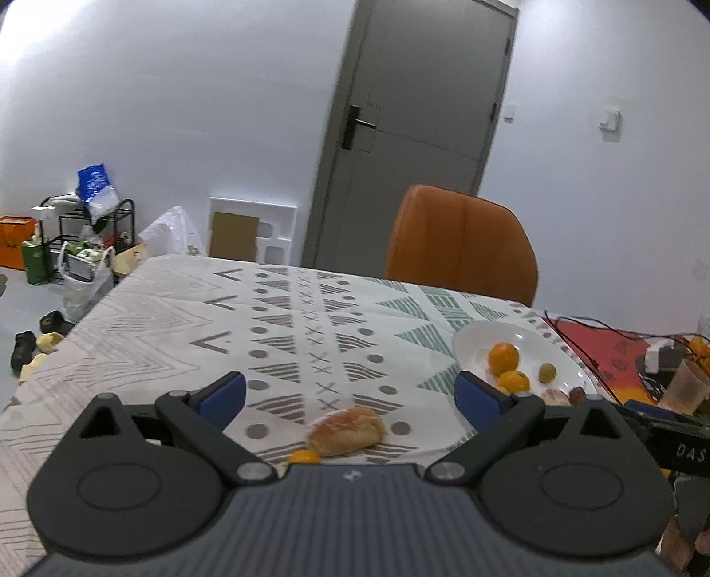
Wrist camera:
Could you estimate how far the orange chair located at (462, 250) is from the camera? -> 83.1 centimeters.
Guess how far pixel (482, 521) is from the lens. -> I'd say 4.4 centimeters.
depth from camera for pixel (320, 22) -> 119.9 centimeters.
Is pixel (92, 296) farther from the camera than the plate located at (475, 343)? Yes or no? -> yes
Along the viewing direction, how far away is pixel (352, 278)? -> Close to 54.3 centimeters.
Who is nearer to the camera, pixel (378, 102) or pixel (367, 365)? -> That would be pixel (367, 365).
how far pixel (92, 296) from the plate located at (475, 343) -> That's roughly 160.6 centimeters.
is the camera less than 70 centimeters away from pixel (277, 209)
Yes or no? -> no
